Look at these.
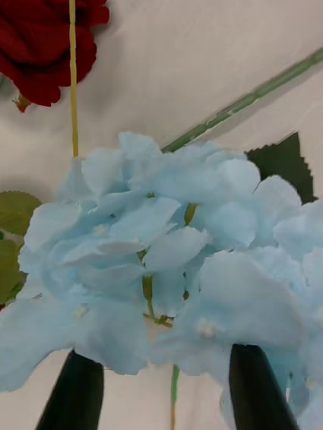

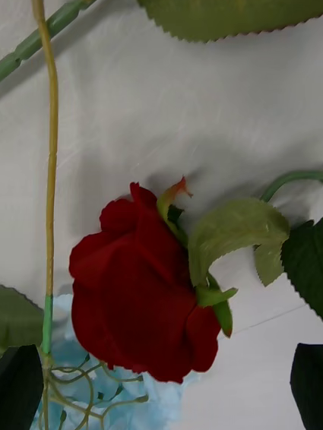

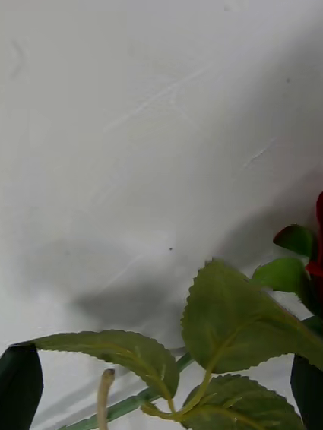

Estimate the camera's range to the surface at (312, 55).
0.082m
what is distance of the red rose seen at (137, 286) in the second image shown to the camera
0.123m
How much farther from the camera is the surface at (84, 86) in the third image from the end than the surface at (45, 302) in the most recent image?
0.082m
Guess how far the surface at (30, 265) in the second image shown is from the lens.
0.187m
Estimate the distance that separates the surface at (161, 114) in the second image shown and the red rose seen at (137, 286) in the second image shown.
0.076m
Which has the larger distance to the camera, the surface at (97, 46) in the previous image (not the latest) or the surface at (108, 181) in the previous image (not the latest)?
the surface at (108, 181) in the previous image (not the latest)
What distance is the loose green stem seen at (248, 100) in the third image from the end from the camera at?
0.170m
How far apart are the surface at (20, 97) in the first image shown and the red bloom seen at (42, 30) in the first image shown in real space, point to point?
0.052m
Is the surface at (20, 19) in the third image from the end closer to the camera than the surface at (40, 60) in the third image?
nope
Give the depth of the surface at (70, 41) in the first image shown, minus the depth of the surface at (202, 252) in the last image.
0.054m
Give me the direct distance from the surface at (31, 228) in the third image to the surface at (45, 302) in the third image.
0.034m
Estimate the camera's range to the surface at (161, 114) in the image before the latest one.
0.134m
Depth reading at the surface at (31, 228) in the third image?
0.106m
